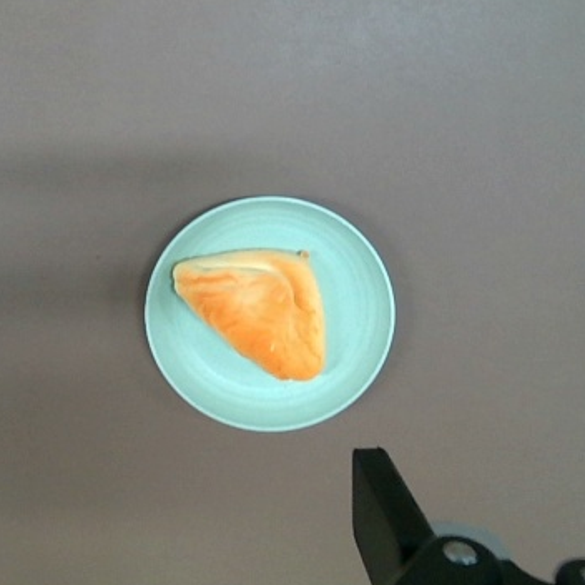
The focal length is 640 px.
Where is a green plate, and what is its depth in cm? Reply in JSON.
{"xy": [211, 378], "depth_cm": 53.8}
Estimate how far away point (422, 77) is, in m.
0.488
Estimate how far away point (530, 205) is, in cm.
50.4
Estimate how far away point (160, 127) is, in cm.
50.8
